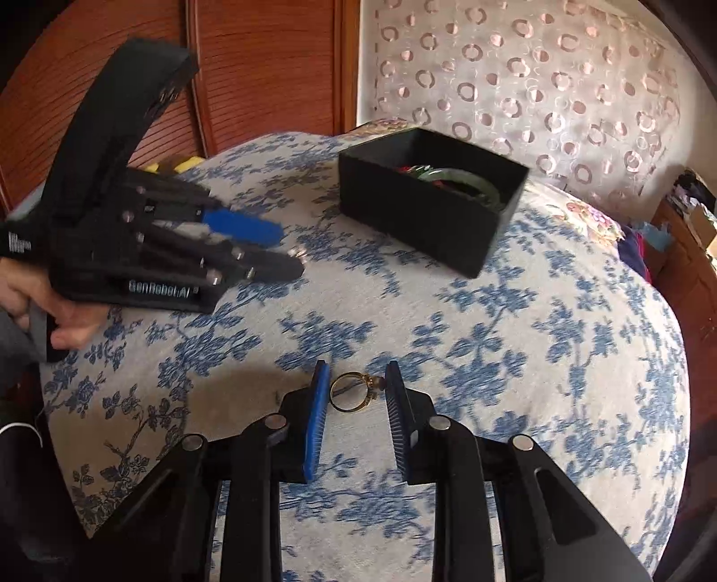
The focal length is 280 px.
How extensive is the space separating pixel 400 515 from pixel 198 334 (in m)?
0.15

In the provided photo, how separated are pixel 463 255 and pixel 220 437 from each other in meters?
0.18

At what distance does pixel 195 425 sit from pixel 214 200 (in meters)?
0.14

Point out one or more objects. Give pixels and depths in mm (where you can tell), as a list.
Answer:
- gold ring (352,393)
- bed (516,336): 152 mm

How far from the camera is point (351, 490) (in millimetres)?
101

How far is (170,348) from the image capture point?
143 millimetres

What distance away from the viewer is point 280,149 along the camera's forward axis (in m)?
0.34

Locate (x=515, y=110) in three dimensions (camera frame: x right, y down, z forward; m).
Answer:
(1.062, -1.284, 1.286)

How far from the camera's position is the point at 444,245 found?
17.9 centimetres

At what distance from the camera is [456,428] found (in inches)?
2.91

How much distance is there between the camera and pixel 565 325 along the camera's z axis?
157mm

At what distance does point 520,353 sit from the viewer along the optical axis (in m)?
0.14

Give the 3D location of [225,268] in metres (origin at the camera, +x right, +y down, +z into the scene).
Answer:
(-0.061, -0.016, 0.117)

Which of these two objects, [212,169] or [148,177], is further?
[212,169]

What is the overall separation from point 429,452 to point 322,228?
0.18m

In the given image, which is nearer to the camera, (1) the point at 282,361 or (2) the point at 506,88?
(1) the point at 282,361

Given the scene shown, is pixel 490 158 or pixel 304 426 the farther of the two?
pixel 490 158

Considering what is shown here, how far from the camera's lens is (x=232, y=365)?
13.9cm
